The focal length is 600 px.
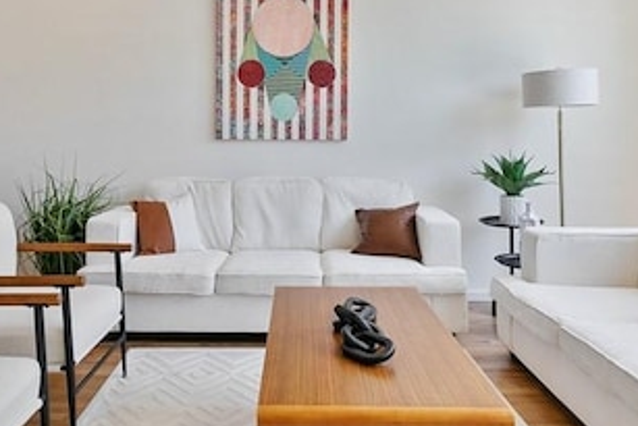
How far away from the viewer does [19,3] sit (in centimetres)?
377

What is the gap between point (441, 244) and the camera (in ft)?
10.8

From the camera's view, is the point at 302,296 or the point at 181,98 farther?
the point at 181,98

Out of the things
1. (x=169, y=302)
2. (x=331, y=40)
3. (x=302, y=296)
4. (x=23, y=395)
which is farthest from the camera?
(x=331, y=40)

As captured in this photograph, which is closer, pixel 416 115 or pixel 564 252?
pixel 564 252

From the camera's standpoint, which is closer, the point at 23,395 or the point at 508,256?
the point at 23,395

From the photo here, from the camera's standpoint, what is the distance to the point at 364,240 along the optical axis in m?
3.57

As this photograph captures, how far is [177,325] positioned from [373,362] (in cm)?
175

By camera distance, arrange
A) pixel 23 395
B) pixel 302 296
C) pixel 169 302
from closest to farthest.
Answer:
pixel 23 395, pixel 302 296, pixel 169 302

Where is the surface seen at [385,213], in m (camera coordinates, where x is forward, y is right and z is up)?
(3.55, 0.38, 0.02)

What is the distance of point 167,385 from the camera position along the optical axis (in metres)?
2.76

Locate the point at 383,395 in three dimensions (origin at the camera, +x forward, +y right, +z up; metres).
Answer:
(1.56, 0.15, -0.44)

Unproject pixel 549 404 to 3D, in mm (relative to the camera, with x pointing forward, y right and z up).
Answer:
(2701, 952, -779)

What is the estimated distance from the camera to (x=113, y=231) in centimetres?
311

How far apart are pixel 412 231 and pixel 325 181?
68 cm

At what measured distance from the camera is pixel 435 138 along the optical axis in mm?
4031

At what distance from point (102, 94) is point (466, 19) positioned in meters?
2.50

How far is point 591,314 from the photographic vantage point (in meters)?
2.47

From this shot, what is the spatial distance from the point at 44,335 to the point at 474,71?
10.2ft

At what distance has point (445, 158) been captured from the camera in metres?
4.05

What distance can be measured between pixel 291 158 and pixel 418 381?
8.35ft

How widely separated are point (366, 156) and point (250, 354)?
1558 mm

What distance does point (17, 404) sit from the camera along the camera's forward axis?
174 centimetres
